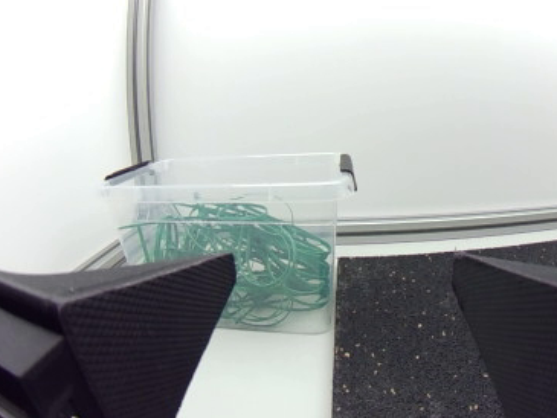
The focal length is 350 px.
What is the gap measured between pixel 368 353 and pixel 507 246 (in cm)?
35.7

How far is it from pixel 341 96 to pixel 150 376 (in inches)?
22.55

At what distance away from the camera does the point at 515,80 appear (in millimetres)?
502

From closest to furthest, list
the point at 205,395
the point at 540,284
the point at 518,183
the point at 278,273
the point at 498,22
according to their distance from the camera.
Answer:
the point at 540,284 < the point at 205,395 < the point at 278,273 < the point at 498,22 < the point at 518,183

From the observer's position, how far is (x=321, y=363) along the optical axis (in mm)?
317

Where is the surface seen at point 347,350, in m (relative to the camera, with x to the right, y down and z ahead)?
(0.062, 0.141, 0.318)

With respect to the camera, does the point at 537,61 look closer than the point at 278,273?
No

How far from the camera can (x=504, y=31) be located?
1.570 feet

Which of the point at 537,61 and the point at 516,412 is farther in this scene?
the point at 537,61

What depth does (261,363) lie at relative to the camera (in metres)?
0.327

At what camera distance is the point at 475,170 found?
1.864 ft

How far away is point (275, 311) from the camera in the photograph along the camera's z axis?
1.200 feet

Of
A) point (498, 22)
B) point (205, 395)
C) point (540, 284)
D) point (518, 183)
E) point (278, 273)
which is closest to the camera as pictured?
point (540, 284)

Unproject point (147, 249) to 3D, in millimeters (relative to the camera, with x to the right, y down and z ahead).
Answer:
(-149, 47, 370)

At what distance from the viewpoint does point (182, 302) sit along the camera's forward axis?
0.295ft

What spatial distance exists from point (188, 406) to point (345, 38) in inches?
22.98

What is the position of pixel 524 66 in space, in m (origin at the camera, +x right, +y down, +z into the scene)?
(0.456, -0.264, 0.490)

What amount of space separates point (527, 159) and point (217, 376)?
0.642 meters

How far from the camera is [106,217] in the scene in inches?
22.08

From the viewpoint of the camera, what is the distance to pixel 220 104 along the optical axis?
2.035 feet

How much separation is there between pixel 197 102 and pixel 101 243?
31.3cm

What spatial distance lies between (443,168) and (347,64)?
26.0cm

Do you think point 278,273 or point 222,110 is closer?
point 278,273
